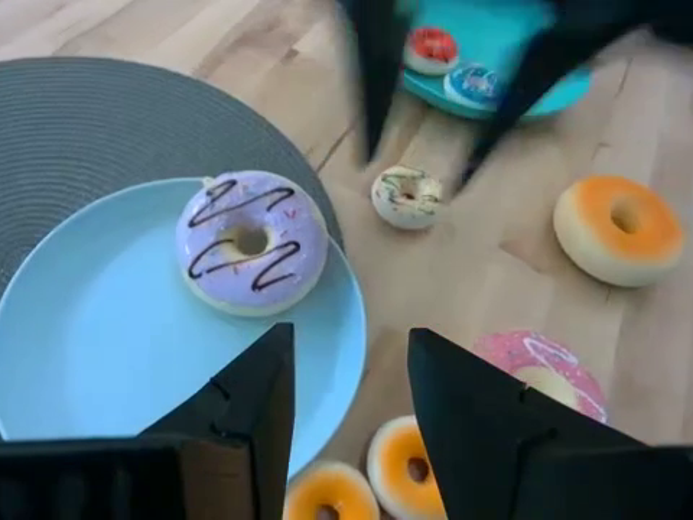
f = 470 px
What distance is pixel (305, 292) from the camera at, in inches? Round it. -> Somewhere near 11 inches.
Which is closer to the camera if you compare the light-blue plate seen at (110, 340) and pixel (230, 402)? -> Pixel (230, 402), it seems.
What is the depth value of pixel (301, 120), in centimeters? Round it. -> The depth is 37 centimeters.
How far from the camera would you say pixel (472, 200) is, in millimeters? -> Roughly 358 millimeters.
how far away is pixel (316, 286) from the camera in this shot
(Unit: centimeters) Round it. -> About 29 centimeters from the camera.
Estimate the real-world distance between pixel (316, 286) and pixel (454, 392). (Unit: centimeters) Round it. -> It's about 21 centimeters.
